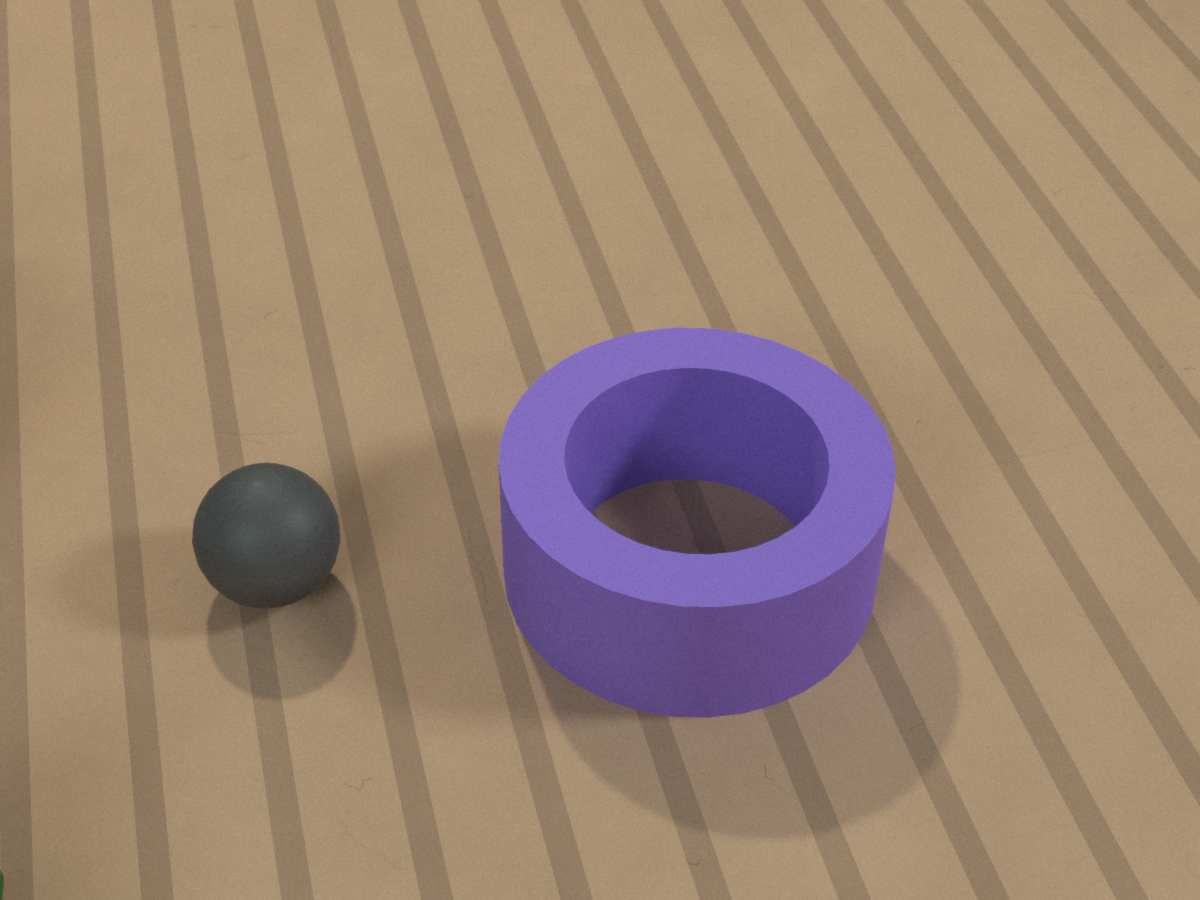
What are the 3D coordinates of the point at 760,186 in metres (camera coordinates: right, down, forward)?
(0.062, -0.102, 0.676)

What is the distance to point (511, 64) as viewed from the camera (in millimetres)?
736

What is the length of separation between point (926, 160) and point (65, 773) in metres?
0.40

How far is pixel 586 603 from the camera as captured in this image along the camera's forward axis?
0.47 m

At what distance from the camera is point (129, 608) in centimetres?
52.1

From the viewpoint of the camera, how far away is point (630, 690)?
49.1cm

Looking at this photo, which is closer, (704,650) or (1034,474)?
(704,650)

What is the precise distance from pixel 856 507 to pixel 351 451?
0.571 ft

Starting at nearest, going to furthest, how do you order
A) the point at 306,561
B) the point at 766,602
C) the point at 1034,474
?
1. the point at 766,602
2. the point at 306,561
3. the point at 1034,474

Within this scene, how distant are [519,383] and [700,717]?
0.15 meters

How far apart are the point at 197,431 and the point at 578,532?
162 millimetres

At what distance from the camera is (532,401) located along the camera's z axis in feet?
1.70

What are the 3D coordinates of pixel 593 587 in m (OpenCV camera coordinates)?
(-0.002, 0.037, 0.468)

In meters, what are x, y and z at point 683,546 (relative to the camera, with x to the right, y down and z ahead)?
(0.026, 0.030, 0.541)

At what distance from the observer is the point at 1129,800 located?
47.5 cm

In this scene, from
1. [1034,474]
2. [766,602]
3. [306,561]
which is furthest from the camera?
[1034,474]

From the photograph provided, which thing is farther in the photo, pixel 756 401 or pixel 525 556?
pixel 756 401

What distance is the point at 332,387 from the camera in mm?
591

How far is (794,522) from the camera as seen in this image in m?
0.55

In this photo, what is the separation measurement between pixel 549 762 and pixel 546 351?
172 millimetres

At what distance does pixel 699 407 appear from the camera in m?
0.54

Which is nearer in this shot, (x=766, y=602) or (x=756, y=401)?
(x=766, y=602)

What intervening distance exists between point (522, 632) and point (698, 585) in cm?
7.2
